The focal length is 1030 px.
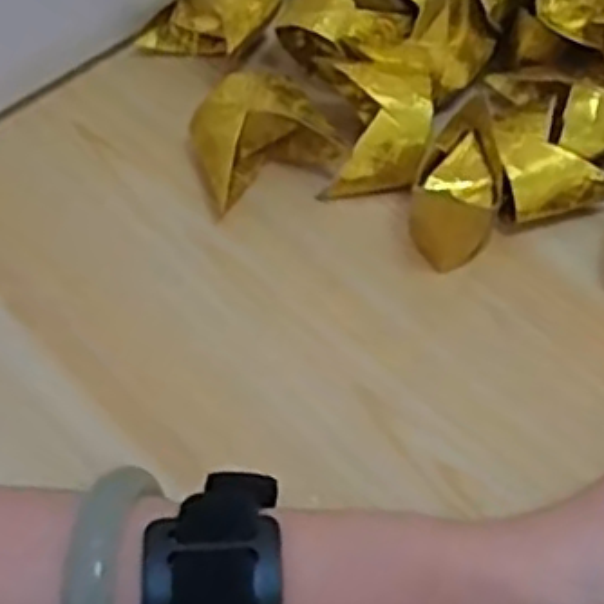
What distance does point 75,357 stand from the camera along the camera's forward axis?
368 millimetres

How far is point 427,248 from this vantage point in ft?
1.276

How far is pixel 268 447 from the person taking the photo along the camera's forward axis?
0.353m

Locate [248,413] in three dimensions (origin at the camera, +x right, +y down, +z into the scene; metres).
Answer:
(-0.019, 0.039, 0.361)

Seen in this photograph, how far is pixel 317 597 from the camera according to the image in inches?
10.41

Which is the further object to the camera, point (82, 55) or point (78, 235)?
point (82, 55)

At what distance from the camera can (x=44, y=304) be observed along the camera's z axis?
382 mm

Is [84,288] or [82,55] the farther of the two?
[82,55]

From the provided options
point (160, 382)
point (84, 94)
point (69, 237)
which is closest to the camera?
point (160, 382)

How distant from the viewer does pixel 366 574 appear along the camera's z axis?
0.871 ft

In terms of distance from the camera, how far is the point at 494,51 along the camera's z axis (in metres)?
0.442

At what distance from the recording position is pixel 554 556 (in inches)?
10.22

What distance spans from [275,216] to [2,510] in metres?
0.173

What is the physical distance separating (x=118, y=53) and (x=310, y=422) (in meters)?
0.197

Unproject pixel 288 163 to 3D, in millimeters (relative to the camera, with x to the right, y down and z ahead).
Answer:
(-6, -58, 428)

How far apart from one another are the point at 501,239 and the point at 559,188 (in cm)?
3.0

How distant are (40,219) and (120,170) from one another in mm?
38

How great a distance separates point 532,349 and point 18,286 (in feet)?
0.631

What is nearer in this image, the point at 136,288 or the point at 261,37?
the point at 136,288

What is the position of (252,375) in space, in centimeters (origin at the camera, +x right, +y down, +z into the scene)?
(-1.8, 2.6, 37.2)

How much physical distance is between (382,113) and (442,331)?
89 millimetres

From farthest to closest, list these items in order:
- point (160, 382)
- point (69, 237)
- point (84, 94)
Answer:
point (84, 94)
point (69, 237)
point (160, 382)

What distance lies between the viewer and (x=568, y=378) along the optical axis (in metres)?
0.373
